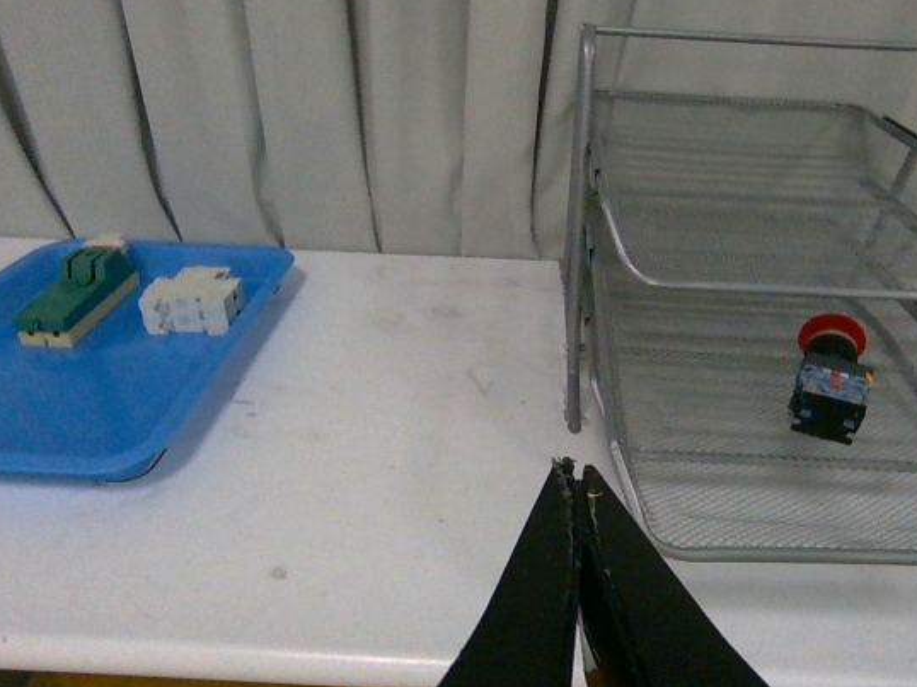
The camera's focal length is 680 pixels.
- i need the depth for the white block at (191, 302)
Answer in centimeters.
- It's 58.2 centimeters away.
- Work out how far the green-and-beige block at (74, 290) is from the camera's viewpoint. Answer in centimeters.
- Its depth is about 60.0 centimeters.
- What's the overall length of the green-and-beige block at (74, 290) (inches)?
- I'd say 4.7 inches.
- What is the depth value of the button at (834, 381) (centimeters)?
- It's 38.7 centimeters away.
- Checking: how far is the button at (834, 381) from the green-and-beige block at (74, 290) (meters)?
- Roughly 0.612 meters in a straight line.
